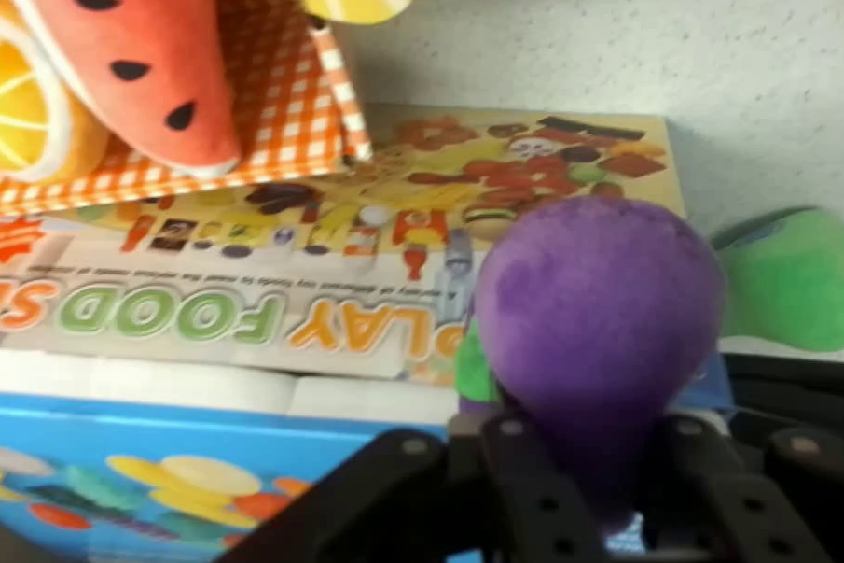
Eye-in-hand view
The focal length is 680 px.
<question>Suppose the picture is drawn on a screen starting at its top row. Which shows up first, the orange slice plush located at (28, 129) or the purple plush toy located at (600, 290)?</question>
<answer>the orange slice plush</answer>
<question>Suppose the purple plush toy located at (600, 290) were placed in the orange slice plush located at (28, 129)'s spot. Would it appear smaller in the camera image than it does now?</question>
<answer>yes</answer>
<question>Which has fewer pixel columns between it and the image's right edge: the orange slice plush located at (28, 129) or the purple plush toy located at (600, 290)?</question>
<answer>the purple plush toy</answer>
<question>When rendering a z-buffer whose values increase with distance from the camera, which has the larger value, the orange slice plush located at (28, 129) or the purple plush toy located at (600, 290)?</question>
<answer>the orange slice plush</answer>
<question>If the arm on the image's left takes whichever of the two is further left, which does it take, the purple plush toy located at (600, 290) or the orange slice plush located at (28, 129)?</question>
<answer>the orange slice plush</answer>
